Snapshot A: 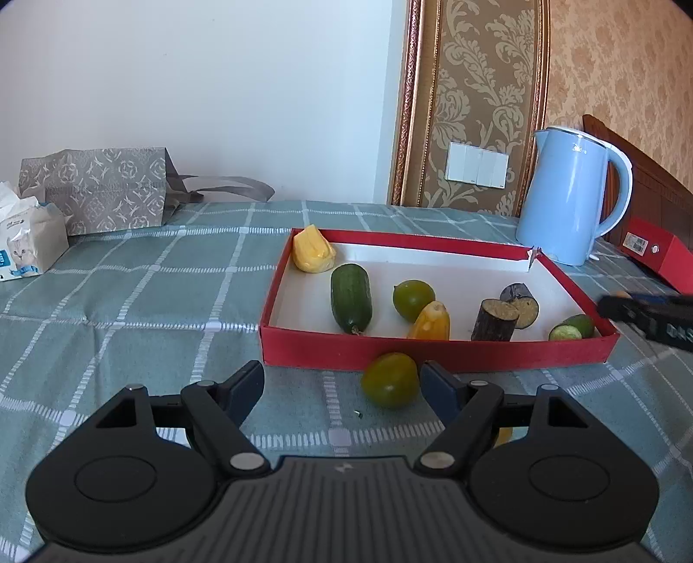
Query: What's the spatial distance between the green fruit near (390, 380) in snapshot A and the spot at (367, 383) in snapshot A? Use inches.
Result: 0.6
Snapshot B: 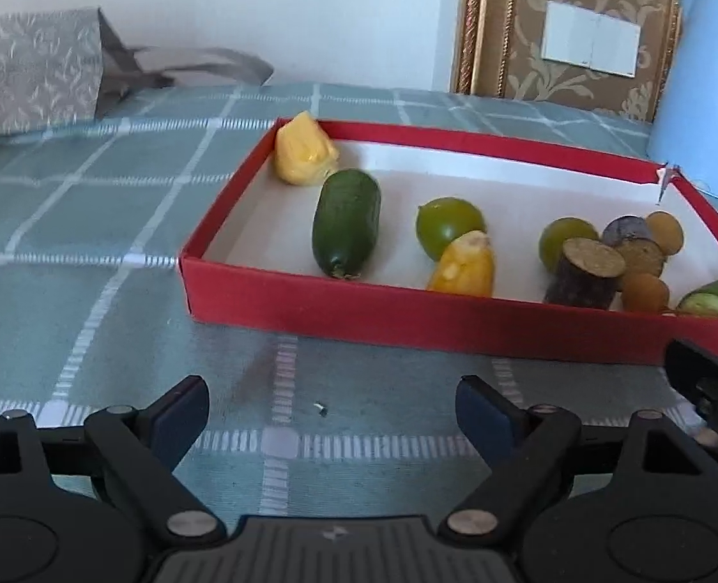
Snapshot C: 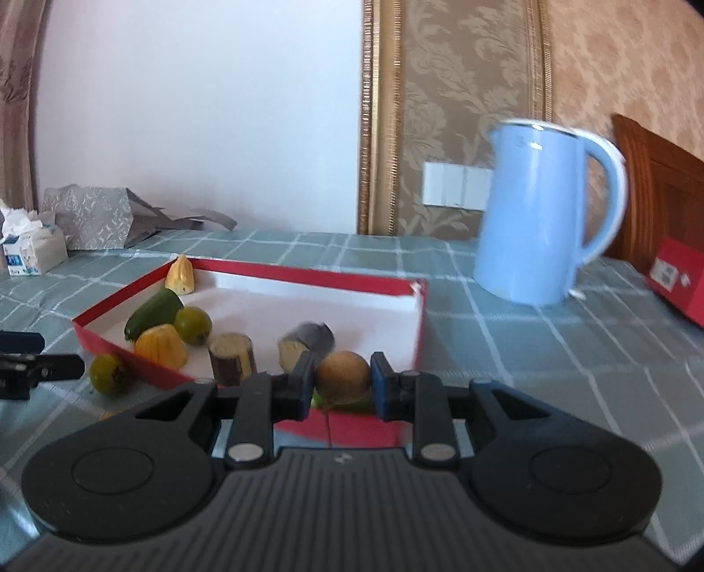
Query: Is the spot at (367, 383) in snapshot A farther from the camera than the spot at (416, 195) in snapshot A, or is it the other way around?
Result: spot at (416, 195) in snapshot A
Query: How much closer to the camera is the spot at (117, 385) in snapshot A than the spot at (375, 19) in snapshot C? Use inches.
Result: 13.1
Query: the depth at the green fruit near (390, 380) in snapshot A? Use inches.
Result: 7.2
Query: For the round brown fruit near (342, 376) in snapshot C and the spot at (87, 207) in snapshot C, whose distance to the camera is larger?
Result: spot at (87, 207) in snapshot C
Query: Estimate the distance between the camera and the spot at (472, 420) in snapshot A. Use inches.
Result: 3.0
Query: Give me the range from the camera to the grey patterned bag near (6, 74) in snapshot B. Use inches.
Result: 13.8
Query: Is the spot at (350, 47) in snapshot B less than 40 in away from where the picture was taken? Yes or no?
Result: yes
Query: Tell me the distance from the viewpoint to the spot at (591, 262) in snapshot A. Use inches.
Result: 19.5
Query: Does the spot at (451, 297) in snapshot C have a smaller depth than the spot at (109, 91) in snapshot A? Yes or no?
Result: yes
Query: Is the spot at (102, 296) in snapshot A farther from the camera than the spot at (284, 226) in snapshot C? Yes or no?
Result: no
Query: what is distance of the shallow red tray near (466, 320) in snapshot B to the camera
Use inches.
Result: 7.3
